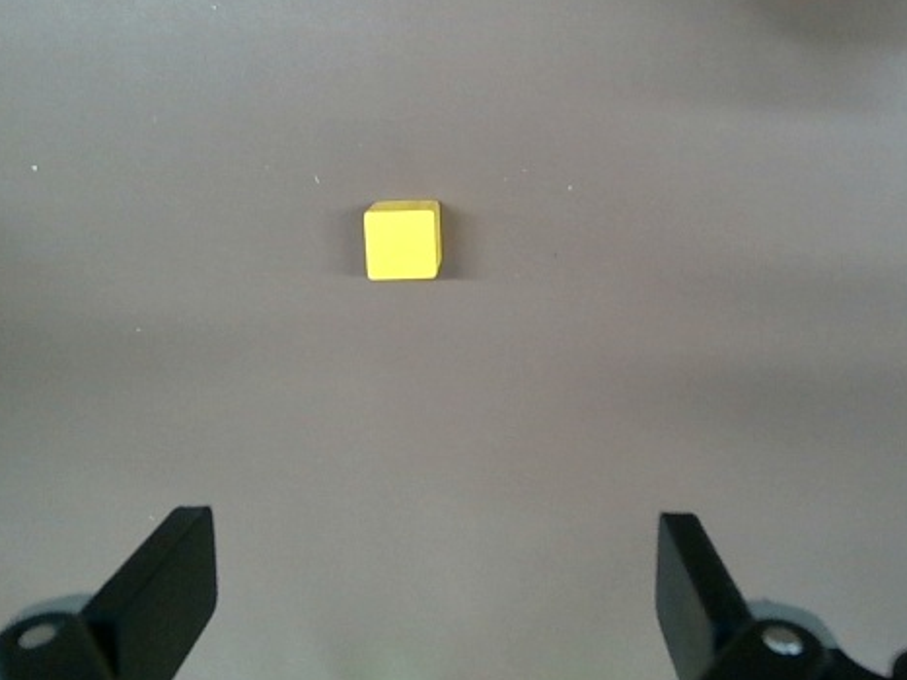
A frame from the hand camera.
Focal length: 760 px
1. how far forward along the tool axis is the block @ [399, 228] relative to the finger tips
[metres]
0.372
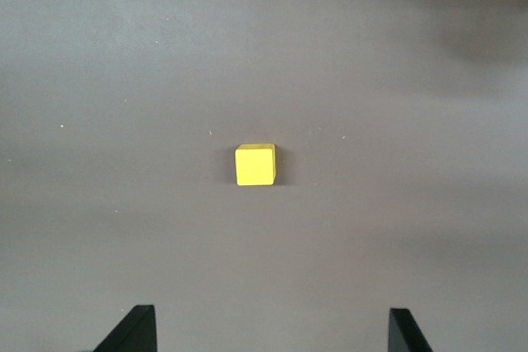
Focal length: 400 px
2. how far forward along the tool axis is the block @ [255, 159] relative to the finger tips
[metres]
0.371
